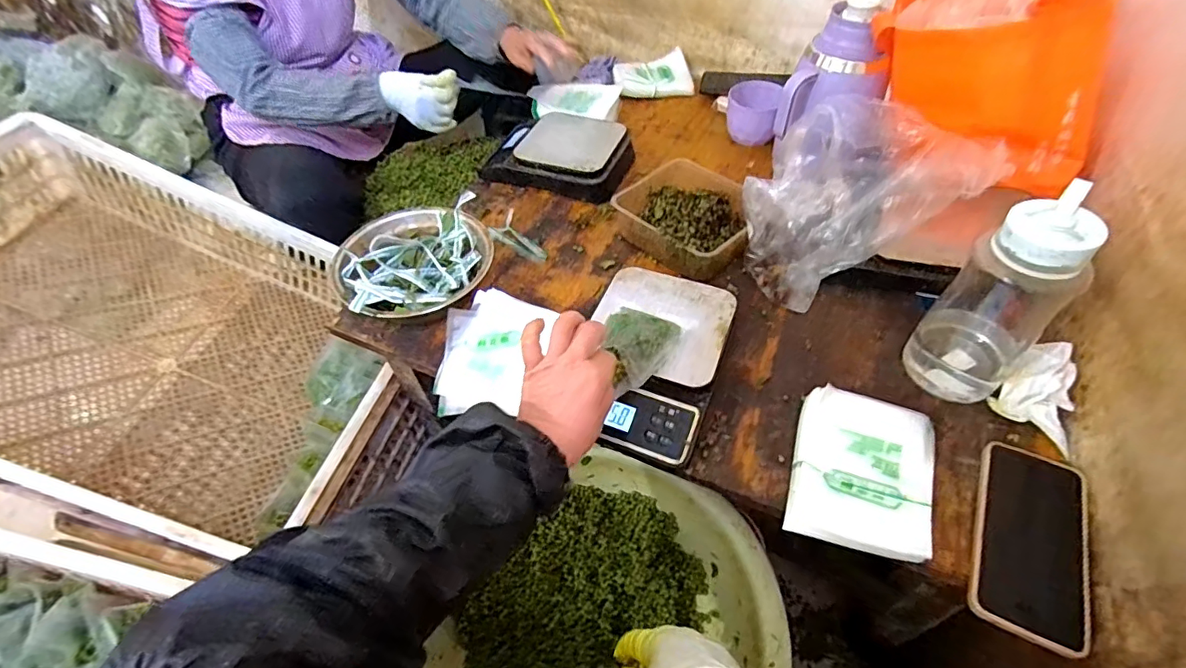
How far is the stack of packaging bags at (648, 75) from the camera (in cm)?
99.9
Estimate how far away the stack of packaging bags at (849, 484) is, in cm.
49.5
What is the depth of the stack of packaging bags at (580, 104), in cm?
92.7
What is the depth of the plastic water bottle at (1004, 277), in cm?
49.5
